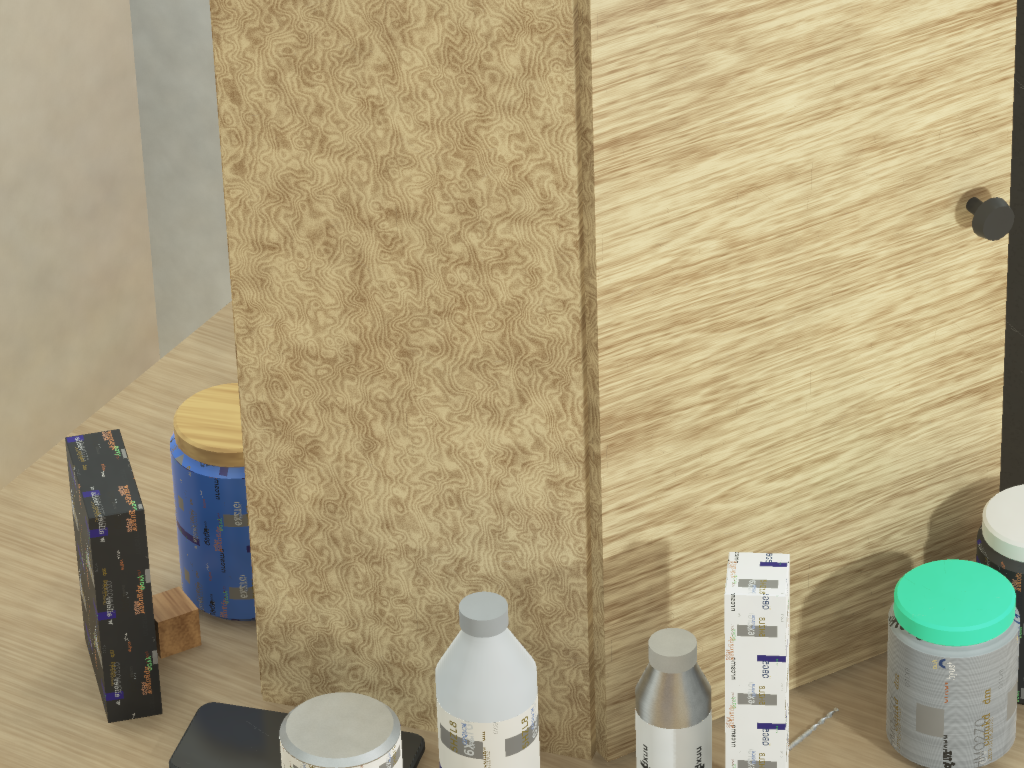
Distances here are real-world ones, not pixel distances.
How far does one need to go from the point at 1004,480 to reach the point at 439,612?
30.64 inches

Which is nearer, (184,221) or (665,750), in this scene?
(665,750)

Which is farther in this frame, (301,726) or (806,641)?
(806,641)

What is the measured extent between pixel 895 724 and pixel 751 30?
487mm

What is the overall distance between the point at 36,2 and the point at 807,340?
27.75 inches

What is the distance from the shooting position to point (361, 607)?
2.924 meters

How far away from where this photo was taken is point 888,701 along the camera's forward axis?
9.566ft

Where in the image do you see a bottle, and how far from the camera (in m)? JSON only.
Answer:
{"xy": [673, 705], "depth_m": 2.830}

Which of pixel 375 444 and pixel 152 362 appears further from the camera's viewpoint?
pixel 152 362

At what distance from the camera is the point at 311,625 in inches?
115.99

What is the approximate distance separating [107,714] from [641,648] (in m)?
0.358

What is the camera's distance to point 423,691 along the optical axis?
294.6 cm

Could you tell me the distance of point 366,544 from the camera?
9.498ft

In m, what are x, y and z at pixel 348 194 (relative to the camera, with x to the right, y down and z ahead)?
(-0.098, -0.114, 2.753)

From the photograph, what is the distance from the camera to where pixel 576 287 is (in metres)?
2.735

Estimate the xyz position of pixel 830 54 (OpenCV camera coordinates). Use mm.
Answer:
(191, -197, 2738)

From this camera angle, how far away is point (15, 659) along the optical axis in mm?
3040

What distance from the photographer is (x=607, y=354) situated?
9.048ft
